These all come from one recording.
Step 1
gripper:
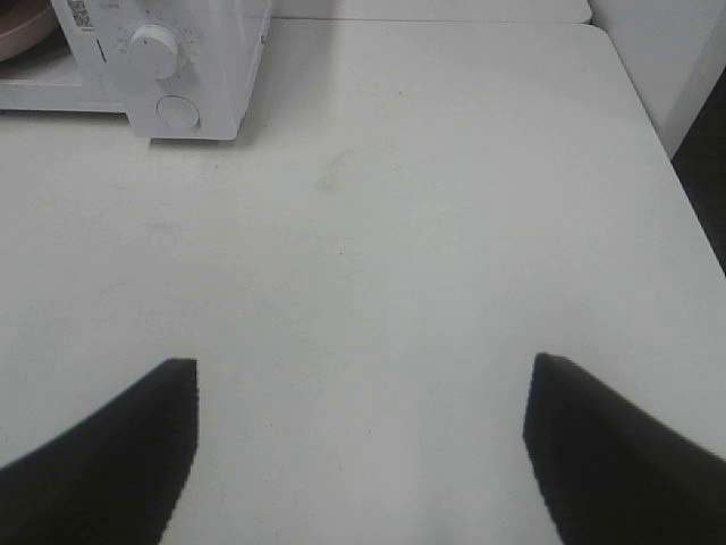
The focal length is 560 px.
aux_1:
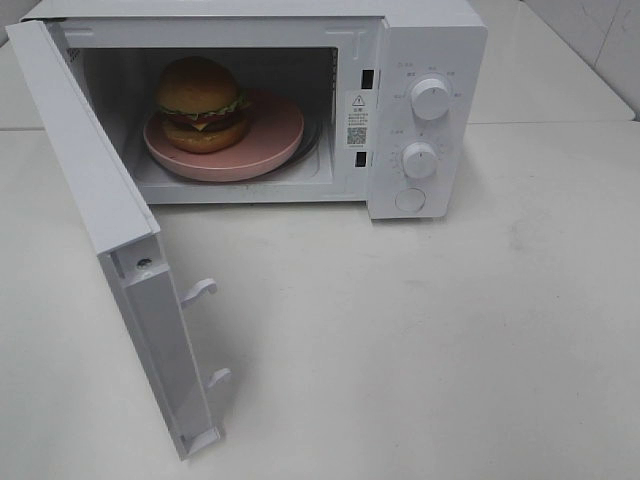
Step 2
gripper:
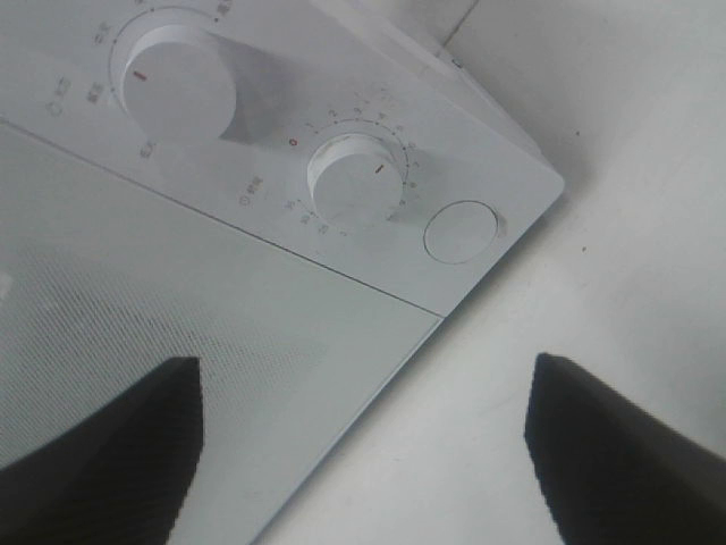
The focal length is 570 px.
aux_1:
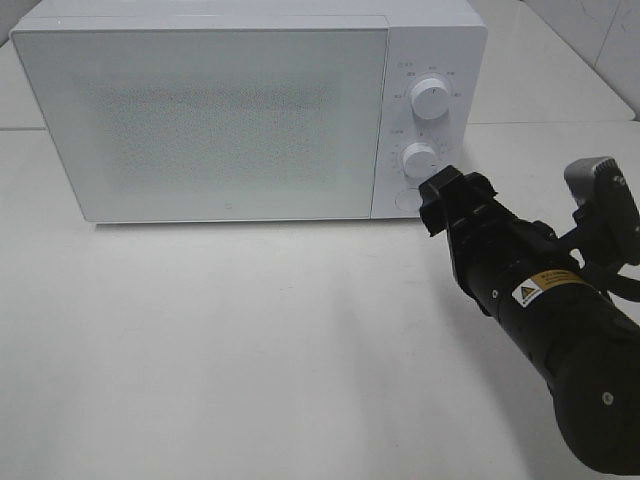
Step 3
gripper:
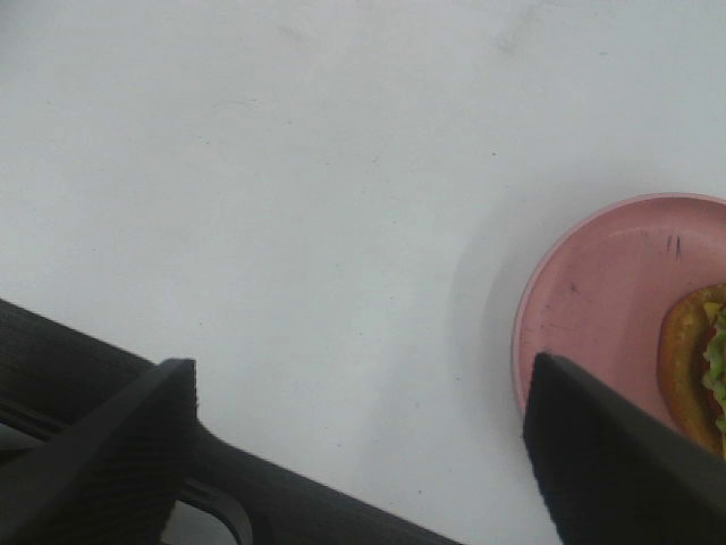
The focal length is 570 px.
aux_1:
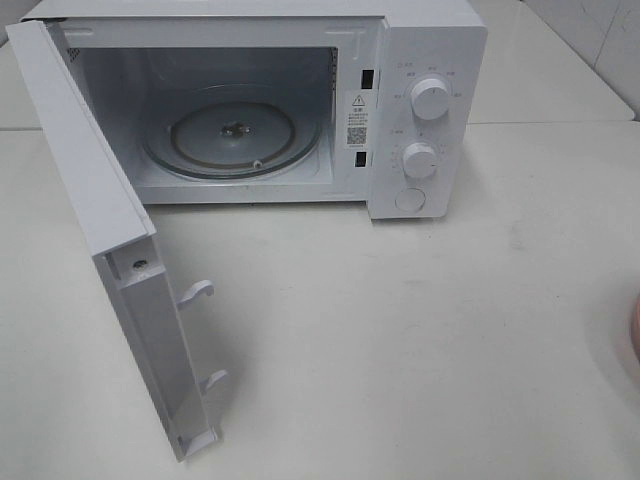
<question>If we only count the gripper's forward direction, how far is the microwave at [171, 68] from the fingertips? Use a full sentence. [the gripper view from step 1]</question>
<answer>The gripper's remaining advance to be level with the microwave at [171, 68] is 36.0 cm.</answer>
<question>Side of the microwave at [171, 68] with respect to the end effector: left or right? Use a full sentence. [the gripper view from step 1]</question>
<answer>For alignment with the microwave at [171, 68], the direction of travel is left.</answer>
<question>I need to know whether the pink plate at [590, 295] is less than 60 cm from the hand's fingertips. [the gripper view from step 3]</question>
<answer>Yes</answer>
